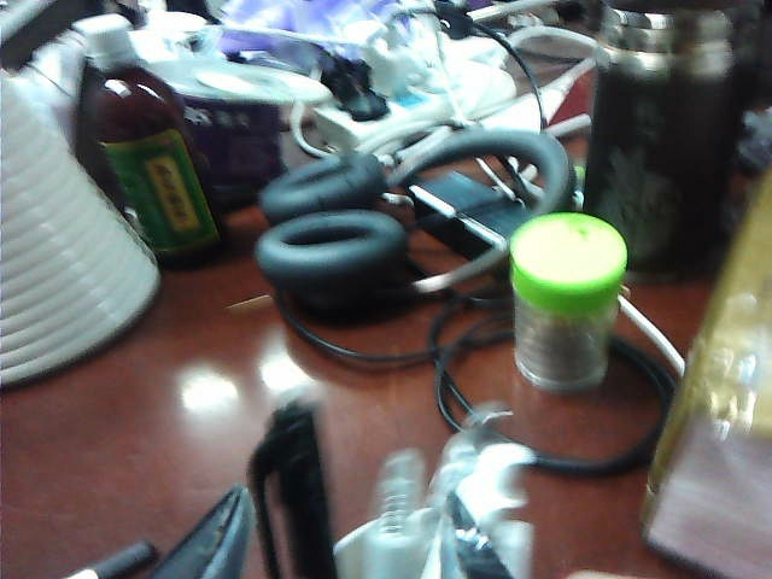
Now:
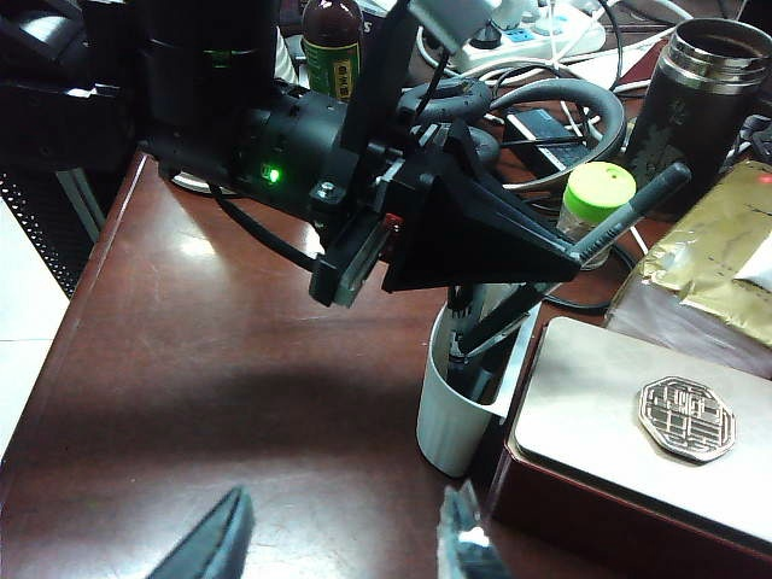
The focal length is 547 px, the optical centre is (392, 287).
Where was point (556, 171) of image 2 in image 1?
[493, 246]
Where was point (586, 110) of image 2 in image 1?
[514, 162]
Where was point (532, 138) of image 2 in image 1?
[450, 209]
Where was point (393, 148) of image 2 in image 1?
moved
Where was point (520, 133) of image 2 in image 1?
[433, 207]
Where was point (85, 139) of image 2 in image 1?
moved
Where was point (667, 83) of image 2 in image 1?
[622, 81]
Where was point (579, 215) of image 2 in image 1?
[543, 305]
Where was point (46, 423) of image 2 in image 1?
out of view
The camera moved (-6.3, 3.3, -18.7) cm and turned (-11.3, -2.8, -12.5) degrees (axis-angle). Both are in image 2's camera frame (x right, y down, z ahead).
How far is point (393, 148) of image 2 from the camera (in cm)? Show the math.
Match in image 1: it moved, so can't triangulate
Depth ≈ 23.2 cm
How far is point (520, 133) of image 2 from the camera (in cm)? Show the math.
Match in image 1: (433, 207)
Lens distortion: small
Without the rotation = (433, 207) rotated by (11.3, 2.8, 12.5) degrees = (492, 107)
Disparity in x = 492 − 520 = -28 px
Pixels from centre = 492 − 392 = 100 px
Depth = (focal length × move right − pixels from centre × move ahead) / disparity = (547 × (-6.3) − 100 × (-18.7)) / (-28) = (-3446.1 − (-1870)) / (-28) = -1576.1 / (-28) = 56.3 cm
